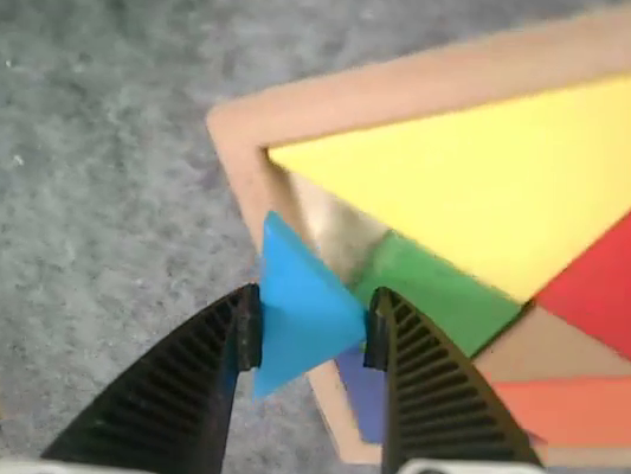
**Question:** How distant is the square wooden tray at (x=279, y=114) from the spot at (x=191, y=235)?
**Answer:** 5.1 centimeters

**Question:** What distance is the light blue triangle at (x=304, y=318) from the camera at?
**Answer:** 12.8 centimeters

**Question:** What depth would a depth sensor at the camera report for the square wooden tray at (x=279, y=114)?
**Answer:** 11.9 centimeters

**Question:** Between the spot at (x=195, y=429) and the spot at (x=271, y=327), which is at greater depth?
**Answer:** The spot at (x=271, y=327)

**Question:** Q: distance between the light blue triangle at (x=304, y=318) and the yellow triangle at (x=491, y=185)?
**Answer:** 5.3 centimeters

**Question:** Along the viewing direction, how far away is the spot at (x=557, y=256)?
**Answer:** 12.2 centimeters

